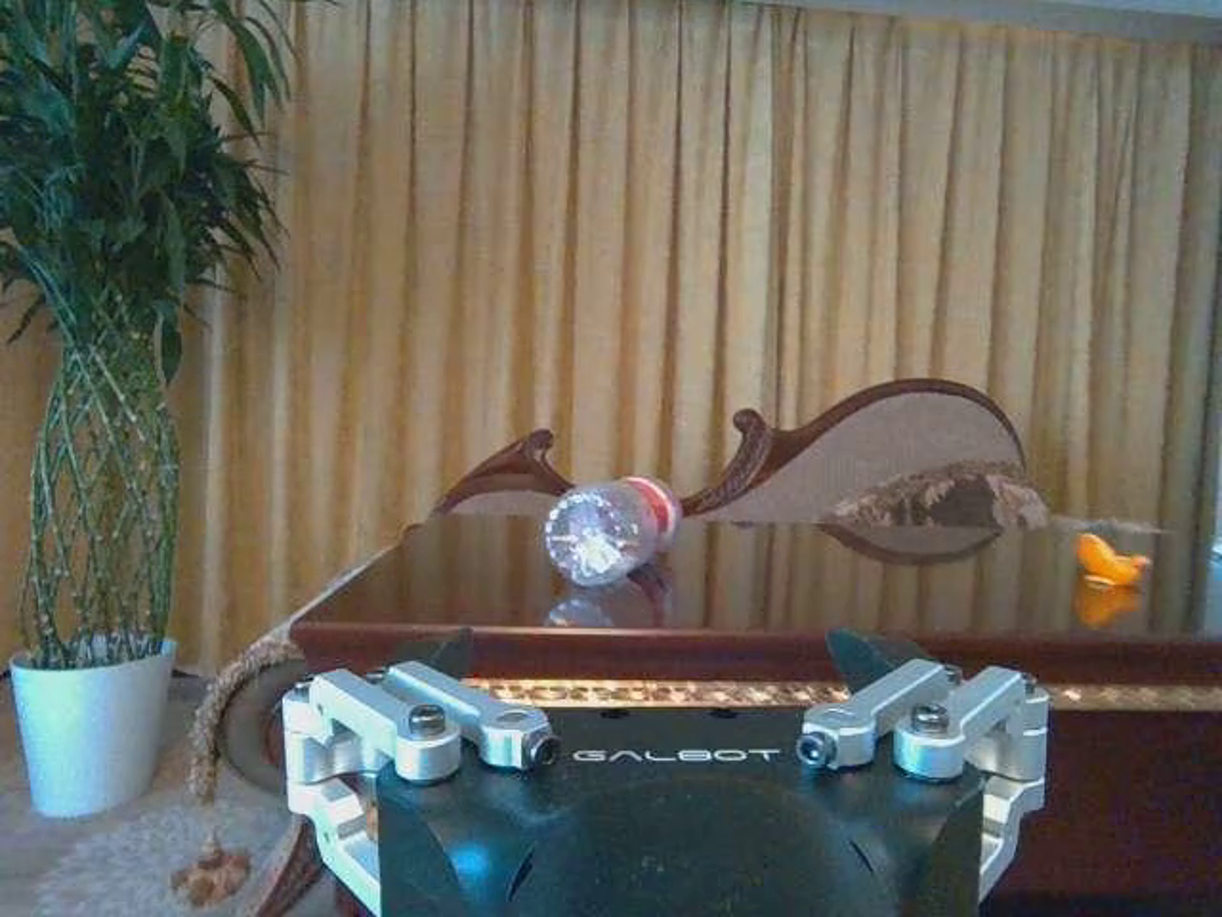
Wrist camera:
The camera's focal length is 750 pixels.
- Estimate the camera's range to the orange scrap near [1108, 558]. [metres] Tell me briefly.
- The orange scrap near [1108, 558] lies at roughly 0.551 m from the camera.
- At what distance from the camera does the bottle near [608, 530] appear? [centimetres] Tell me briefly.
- The bottle near [608, 530] lies at roughly 47.2 cm from the camera.
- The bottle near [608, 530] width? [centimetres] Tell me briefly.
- To grasp the bottle near [608, 530], the gripper must open about 6.3 cm.
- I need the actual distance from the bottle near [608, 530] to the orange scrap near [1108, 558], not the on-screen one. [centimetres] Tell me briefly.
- The distance of the bottle near [608, 530] from the orange scrap near [1108, 558] is about 37.8 cm.
